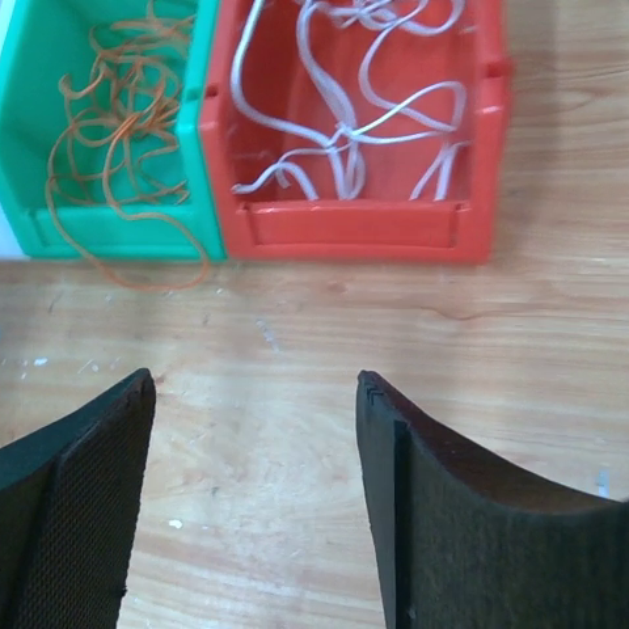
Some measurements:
Looking down the gripper's axis, the fingertips are behind the red plastic bin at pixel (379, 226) by 10.4 centimetres.
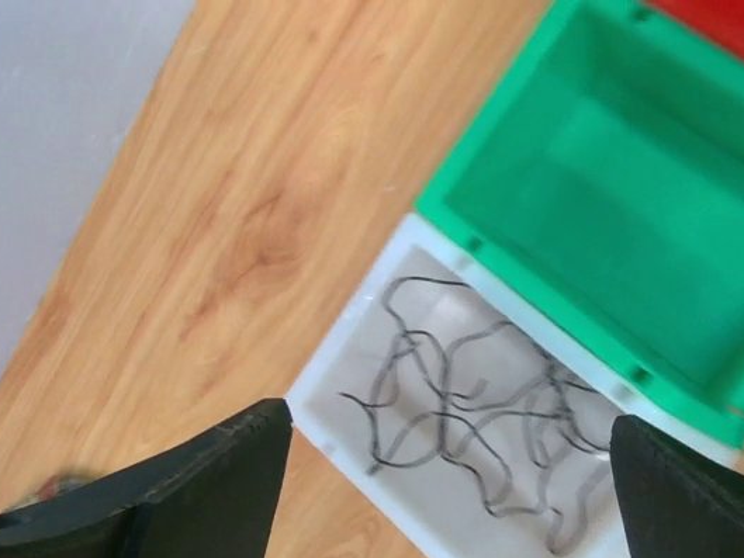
Looking down the gripper's axis, the fingertips are behind the white rectangular bin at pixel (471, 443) by 9.7 centimetres.
